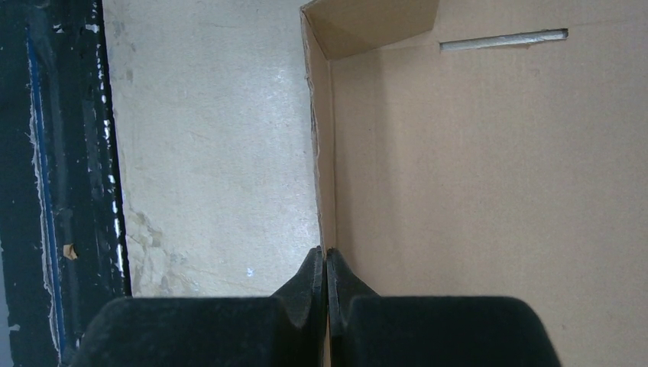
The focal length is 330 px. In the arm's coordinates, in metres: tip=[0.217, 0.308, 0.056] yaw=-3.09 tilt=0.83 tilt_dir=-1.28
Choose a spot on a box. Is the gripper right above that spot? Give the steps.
Box: pixel (480, 143)
Where the gripper would land: (346, 232)
Offset right in the picture: about 0.072 m
Offset up in the picture: about 0.048 m
Picture right, in the arm's axes = (cos(yaw), sin(yaw)) = (cos(-3.09), sin(-3.09)) = (-0.999, -0.052)
Picture up, in the arm's axes = (-sin(yaw), cos(yaw)) = (0.052, -0.999)
Move = offset right * picture right + offset up * picture up = 0.072 * (-0.999, -0.052) + 0.048 * (0.052, -0.999) = (-0.069, -0.052) m
Goal = tip + move = (0.217, 0.308) + (-0.069, -0.052) = (0.148, 0.256) m
Distance to move = sqrt((-0.069)^2 + (-0.052)^2) = 0.086 m
Lined up (within 0.02 m)? 0.086 >= 0.02, so no
